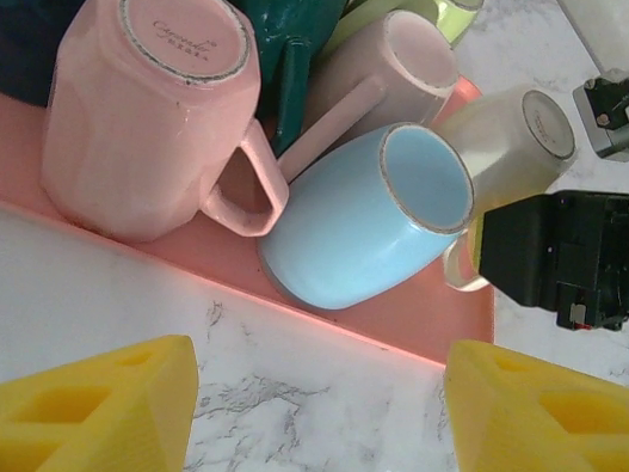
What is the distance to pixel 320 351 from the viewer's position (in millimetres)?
276

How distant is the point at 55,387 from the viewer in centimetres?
7.2

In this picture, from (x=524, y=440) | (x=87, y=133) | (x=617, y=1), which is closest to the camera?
(x=524, y=440)

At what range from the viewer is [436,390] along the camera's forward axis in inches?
12.12

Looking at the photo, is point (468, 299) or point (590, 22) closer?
point (468, 299)

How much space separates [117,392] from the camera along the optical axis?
7.0 centimetres

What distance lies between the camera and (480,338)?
1.095ft

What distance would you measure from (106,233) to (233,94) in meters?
0.107

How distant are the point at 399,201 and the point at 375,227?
0.016m

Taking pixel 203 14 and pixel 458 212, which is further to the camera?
pixel 458 212

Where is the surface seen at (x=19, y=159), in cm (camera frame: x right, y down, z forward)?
(-14.4, -3.7, 22.6)

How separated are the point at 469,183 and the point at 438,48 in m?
0.084

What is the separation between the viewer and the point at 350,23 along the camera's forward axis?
0.948ft

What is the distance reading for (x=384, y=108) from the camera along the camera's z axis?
0.246 m

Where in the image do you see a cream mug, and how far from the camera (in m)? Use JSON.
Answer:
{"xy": [511, 151], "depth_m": 0.254}

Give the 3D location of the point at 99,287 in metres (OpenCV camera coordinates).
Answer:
(-0.104, 0.025, 0.228)

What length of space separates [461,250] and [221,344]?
152mm

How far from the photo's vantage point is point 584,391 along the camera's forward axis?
70mm

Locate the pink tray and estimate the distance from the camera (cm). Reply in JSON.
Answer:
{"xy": [10, 135], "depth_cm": 22.7}
